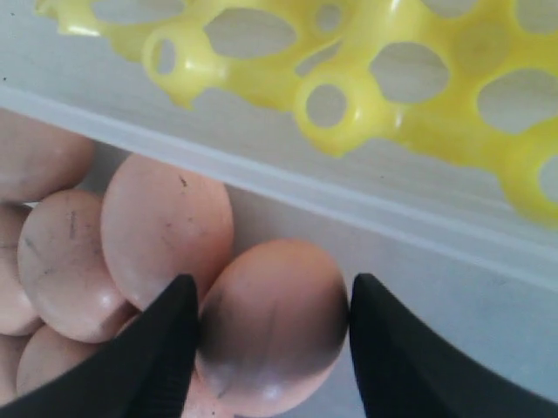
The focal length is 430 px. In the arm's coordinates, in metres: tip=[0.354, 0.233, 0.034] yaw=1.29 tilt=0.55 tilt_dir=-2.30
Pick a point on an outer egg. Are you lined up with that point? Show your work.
Outer egg: at (269, 322)
Where the gripper would land: (275, 304)
Offset right in the picture ≈ 0.004 m
Offset up in the picture ≈ 0.000 m
Picture right, in the arm's axes = (cos(yaw), sin(yaw)) = (cos(1.29), sin(1.29)) = (0.277, 0.961)
Picture up, in the arm's axes = (-sin(yaw), cos(yaw)) = (-0.961, 0.277)
Move = offset right · picture right + offset up · picture up = 0.004 · (0.277, 0.961) + 0.000 · (-0.961, 0.277) = (0.001, 0.004) m
Target = tip + move = (0.354, 0.233) + (0.001, 0.004) = (0.355, 0.237) m
Length of the move = √(0.001² + 0.004²) = 0.004 m
Lined up (within 0.02 m)? 0.004 < 0.02, so yes
